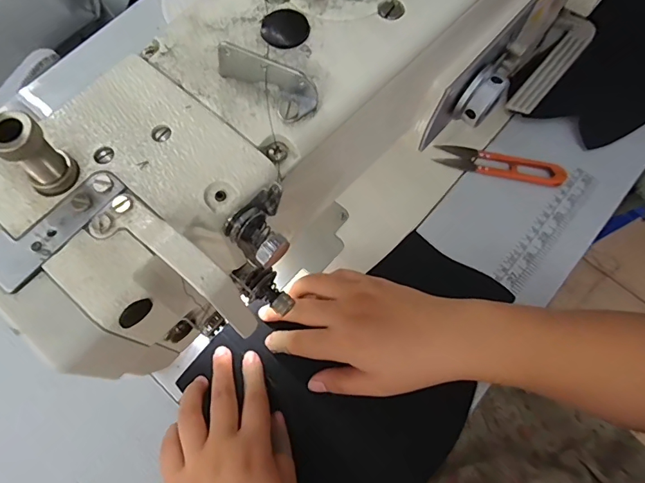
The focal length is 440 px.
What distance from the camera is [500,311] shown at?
32.9 centimetres

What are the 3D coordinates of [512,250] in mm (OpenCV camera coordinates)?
(170, 8, 407)

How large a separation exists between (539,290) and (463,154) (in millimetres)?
144

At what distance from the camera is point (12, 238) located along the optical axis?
0.508ft

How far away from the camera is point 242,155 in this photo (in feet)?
0.562

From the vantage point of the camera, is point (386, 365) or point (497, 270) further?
point (497, 270)

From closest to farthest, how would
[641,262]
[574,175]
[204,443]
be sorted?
[204,443] < [574,175] < [641,262]

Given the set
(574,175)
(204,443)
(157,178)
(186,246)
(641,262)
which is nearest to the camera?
(186,246)

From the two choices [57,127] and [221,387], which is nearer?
[57,127]

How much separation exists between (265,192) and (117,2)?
602 millimetres

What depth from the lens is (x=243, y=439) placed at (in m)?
0.300

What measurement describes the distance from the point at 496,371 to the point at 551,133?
10.15 inches

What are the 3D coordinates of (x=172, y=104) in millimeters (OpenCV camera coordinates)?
(-62, -56, 178)

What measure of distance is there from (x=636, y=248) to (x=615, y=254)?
0.169 feet

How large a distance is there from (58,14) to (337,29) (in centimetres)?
54.2

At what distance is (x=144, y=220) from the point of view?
0.159m

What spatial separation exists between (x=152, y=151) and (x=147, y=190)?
0.67 inches

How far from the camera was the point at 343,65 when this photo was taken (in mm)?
191

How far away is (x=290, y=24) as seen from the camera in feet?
0.643

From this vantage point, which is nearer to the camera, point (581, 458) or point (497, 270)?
point (497, 270)

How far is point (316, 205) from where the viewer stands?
408 mm

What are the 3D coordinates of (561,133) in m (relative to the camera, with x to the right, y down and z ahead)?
(0.232, -0.105, 0.444)

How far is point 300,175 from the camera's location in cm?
40.5
